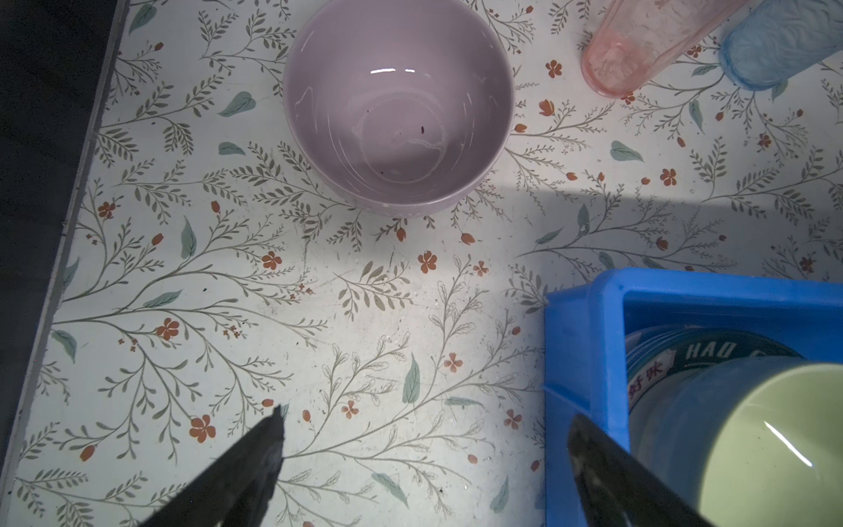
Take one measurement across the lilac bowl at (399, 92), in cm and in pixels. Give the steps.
Actual span ≈ 15.4 cm
Edge pixels: (285, 108), (513, 108)
Span in pixels = 513 − 285 = 228 px
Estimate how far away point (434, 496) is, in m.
0.224
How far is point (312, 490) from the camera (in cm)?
22.0
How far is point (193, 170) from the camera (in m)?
0.249
